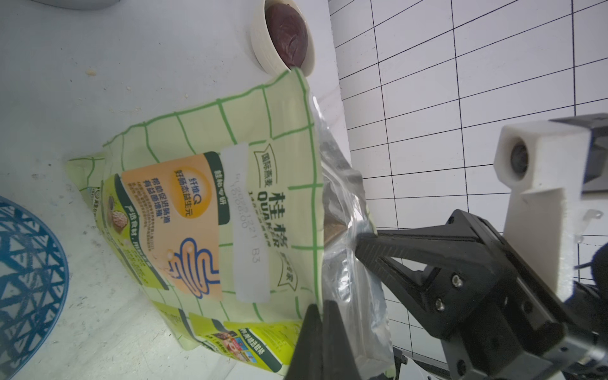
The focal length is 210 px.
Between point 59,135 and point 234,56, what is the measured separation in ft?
0.697

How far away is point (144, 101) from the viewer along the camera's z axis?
0.703ft

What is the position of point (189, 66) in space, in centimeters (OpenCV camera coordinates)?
(-14.5, -13.7, 25.2)

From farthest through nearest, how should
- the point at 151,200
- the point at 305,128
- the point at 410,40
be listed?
the point at 410,40 > the point at 151,200 > the point at 305,128

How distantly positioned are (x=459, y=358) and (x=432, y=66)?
0.519 meters

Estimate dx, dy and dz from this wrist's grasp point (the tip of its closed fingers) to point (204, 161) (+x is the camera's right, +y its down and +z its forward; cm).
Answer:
(-5.0, -6.3, 0.5)

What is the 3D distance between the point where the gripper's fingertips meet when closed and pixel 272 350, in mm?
31

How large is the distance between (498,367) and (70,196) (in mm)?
304

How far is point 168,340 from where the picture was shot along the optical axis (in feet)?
0.723

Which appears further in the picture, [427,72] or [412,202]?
[412,202]

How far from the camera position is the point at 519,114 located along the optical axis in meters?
0.417

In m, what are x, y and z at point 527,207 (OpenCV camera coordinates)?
(0.113, 0.008, 0.111)

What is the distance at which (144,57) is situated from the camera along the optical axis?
0.217 m

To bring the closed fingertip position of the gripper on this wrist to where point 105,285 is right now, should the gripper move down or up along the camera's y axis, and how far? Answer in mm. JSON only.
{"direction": "down", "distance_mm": 27}

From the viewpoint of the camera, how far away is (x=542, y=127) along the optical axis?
0.316 feet

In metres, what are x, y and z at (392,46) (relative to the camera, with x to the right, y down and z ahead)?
(0.188, -0.313, 0.495)

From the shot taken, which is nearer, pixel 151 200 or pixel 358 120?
pixel 151 200

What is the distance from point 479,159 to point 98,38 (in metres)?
0.622

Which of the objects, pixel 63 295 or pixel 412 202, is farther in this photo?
pixel 412 202

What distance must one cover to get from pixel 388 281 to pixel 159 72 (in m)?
0.286

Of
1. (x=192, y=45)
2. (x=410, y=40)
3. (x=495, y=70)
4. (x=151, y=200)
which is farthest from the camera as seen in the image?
(x=410, y=40)

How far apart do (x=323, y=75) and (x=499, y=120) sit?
0.384m

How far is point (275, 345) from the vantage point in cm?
10.2

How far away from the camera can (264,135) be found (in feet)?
0.282

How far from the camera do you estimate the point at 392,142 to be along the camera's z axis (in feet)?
1.805

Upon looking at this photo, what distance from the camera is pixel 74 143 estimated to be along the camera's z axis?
0.174 m

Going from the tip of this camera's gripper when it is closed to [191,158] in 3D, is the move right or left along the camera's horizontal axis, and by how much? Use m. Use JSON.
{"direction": "left", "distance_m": 0.058}
